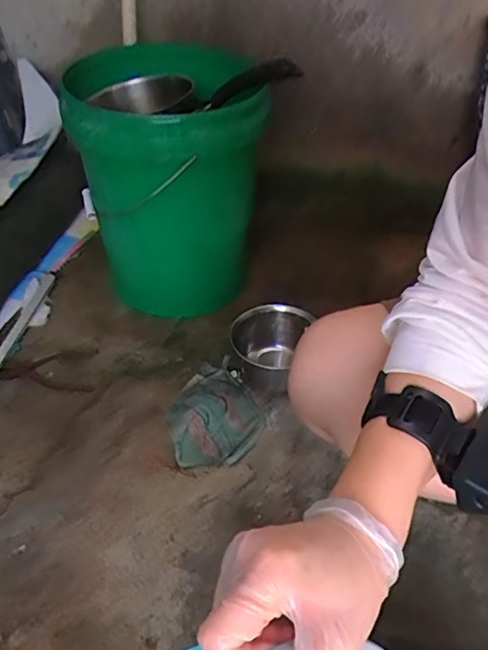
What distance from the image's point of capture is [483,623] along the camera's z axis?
22.51 inches

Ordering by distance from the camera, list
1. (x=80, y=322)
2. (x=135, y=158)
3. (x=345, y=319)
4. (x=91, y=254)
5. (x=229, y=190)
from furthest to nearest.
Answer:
(x=91, y=254), (x=80, y=322), (x=229, y=190), (x=135, y=158), (x=345, y=319)

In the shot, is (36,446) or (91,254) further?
(91,254)

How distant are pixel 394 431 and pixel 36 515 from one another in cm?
54.3

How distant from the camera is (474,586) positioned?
601 millimetres

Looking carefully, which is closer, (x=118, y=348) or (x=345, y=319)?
(x=345, y=319)

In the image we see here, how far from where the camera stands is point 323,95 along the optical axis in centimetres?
106.8

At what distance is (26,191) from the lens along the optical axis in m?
1.054

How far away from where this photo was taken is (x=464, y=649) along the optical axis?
1.813 feet

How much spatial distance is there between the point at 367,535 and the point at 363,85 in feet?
3.053

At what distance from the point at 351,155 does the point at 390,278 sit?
0.866 feet

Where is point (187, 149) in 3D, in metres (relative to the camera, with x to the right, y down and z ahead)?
(-0.078, -0.245, 0.728)

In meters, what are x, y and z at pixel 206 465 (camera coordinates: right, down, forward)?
(-0.053, 0.200, 0.741)

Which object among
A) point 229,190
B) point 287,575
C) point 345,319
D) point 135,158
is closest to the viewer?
point 287,575

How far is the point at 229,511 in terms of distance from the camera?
0.691 meters

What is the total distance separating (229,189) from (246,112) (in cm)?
12.3

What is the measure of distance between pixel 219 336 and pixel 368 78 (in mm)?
576

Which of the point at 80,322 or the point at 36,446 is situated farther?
the point at 80,322

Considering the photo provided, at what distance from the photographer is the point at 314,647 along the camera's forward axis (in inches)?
10.18

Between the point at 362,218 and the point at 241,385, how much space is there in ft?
1.508

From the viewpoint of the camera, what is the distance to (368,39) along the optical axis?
93.7 cm

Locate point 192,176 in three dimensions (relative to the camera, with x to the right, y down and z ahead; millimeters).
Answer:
(-75, -217, 762)

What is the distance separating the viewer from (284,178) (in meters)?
1.148
